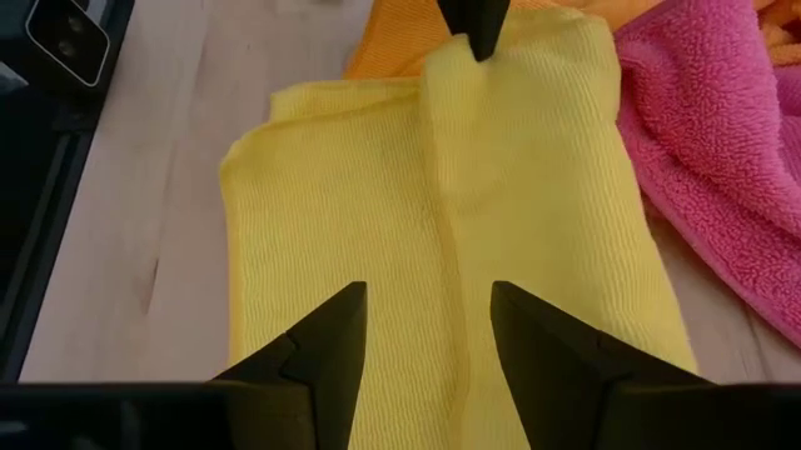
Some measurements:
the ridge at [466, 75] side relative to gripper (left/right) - right
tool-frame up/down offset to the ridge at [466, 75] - 55 mm up
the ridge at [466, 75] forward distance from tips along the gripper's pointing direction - 104 mm
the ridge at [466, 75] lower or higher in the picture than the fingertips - higher
